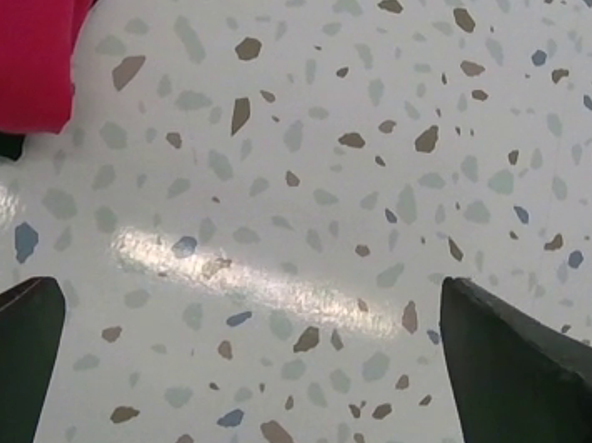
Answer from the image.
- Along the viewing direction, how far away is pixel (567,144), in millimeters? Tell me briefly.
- The depth is 501 mm.
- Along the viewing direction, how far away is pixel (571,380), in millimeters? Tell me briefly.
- The depth is 88 mm.
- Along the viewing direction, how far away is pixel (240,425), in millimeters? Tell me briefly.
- The depth is 386 mm.
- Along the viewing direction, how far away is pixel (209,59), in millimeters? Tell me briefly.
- The depth is 405 mm.
